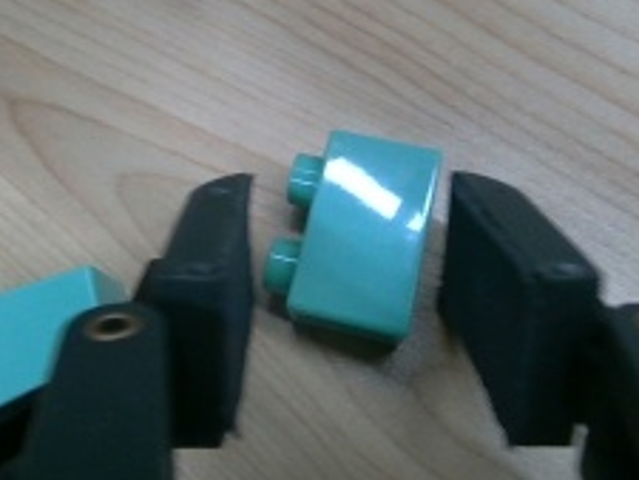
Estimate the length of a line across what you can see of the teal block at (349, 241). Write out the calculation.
True size ≈ 3.1 cm
Edge pixels: (330, 328), (373, 137)
Size in pixels = √((373 − 330)² + (328 − 137)²) = 196 px
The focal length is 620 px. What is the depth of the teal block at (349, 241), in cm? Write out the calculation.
Distance from the camera = focal length × true size / size in pixels = 620 × 3.1 / 196 = 9.8 cm
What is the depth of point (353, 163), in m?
0.099
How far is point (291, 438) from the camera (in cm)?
10.4
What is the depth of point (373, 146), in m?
0.096
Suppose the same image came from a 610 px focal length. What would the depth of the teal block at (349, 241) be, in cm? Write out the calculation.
Distance from the camera = focal length × true size / size in pixels = 610 × 3.1 / 196 = 9.6 cm
